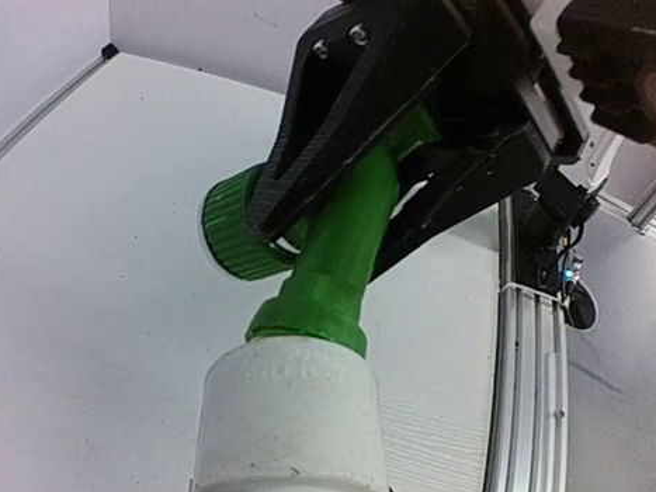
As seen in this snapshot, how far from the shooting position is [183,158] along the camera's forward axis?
626 millimetres

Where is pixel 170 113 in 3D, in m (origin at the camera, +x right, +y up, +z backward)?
(-0.237, 0.205, -0.685)

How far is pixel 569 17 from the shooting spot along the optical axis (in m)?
0.09

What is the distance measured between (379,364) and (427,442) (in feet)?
0.32

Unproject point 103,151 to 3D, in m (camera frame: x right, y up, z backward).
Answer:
(-0.308, 0.135, -0.603)

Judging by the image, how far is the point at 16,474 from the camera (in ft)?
1.07

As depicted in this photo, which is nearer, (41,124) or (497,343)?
(497,343)

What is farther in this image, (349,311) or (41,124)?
(41,124)

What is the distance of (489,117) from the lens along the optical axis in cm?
14.0

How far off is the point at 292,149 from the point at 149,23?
79.1 cm

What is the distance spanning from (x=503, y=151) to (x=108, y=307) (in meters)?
0.44

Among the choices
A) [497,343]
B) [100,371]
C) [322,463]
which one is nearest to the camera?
[322,463]

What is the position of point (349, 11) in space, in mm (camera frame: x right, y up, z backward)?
(7, 72, -135)

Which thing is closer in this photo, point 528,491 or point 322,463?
point 322,463

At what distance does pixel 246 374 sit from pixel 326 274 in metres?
0.04

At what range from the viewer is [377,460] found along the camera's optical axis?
7.8 centimetres

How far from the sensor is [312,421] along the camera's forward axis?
7.6 cm

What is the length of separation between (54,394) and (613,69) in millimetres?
473

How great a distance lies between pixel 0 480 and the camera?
0.32 m

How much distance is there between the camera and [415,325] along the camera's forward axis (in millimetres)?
537

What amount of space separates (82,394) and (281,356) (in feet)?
1.31

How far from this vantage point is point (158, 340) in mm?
450

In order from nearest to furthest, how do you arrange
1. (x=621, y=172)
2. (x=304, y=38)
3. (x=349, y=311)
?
(x=349, y=311)
(x=304, y=38)
(x=621, y=172)
